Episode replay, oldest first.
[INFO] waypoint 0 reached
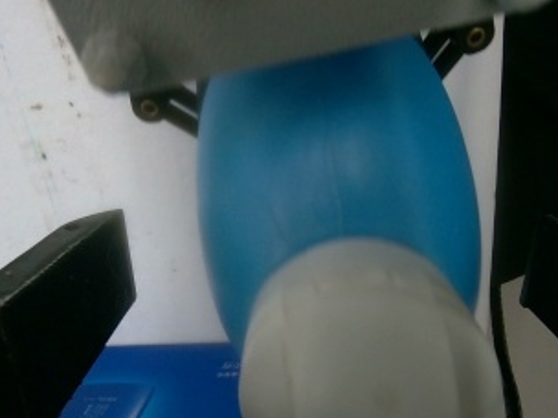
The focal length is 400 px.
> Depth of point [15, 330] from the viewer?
around 7.5cm
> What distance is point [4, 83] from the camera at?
around 25.4cm
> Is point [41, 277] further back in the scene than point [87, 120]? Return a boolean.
false
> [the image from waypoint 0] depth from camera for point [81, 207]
around 27.8cm
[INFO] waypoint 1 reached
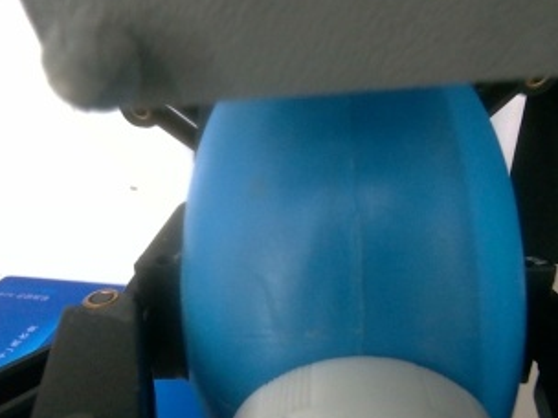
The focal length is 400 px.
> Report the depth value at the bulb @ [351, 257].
around 6.2cm
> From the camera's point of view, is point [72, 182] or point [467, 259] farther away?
point [72, 182]
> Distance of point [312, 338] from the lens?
around 6.2cm
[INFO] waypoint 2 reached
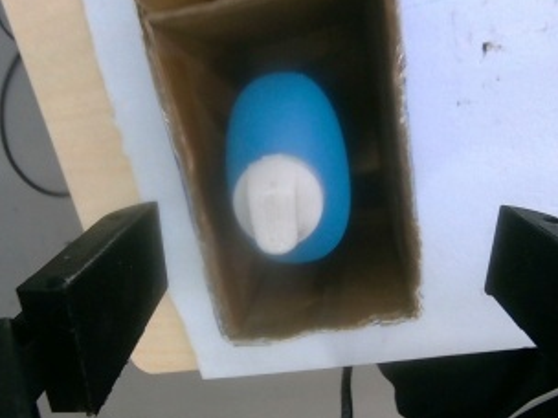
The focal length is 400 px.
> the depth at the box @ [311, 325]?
around 19.4cm
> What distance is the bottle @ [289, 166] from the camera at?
around 14.1cm
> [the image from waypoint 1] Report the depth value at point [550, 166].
around 32.9cm
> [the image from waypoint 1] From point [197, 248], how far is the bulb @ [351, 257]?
around 2.7cm
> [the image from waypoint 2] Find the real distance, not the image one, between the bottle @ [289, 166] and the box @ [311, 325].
around 9.0cm
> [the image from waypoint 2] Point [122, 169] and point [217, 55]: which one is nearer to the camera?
point [217, 55]
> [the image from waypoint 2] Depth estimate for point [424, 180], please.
around 32.1cm
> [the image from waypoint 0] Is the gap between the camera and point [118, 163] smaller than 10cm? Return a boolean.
false
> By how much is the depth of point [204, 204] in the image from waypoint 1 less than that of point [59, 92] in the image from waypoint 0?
18.2cm
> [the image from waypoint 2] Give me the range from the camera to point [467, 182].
around 31.7cm
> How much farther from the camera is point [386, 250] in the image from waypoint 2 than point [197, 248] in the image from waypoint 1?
18.8cm
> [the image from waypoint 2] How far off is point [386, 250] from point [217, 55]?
around 16.3cm
